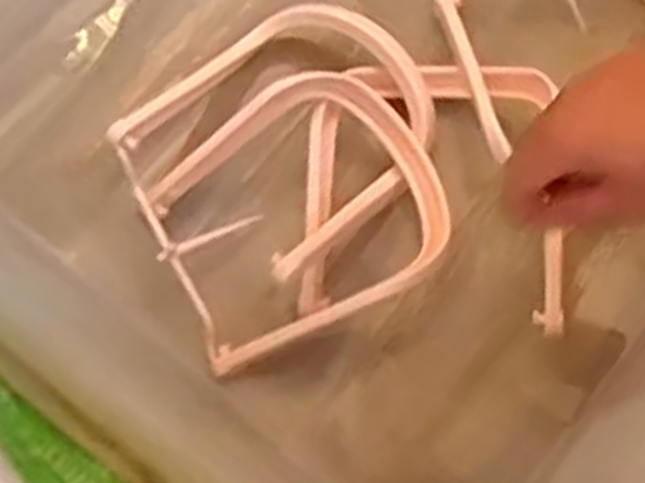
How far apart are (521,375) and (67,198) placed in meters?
0.332

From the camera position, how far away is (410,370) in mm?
627

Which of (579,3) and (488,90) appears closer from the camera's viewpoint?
(488,90)

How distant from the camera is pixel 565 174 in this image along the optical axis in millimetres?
430

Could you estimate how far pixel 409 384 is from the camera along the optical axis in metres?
0.623

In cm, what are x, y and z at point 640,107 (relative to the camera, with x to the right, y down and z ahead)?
(14.1, -5.9, 41.7)

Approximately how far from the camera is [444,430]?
0.605 metres

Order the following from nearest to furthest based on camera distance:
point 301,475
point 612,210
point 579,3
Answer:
point 612,210
point 301,475
point 579,3

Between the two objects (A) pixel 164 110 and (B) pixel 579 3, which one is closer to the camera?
(A) pixel 164 110

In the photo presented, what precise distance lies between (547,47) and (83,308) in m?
0.381

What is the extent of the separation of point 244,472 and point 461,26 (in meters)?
0.345

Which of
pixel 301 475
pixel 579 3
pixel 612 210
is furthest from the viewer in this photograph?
pixel 579 3

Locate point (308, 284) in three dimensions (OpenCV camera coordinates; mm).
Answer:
(-9, 28, 635)

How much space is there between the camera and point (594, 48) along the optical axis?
694mm

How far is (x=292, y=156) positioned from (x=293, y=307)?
0.370 ft

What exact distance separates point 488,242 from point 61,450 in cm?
32.9

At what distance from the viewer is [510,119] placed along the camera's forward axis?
2.106ft

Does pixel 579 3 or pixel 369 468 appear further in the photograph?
pixel 579 3

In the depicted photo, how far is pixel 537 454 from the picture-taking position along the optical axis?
585 mm

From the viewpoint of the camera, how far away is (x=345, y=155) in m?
0.667

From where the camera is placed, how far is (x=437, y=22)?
0.691 meters

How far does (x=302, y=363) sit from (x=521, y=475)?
16.0cm

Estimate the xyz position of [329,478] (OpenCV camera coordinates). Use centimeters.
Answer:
(0.4, 14.9, 59.8)
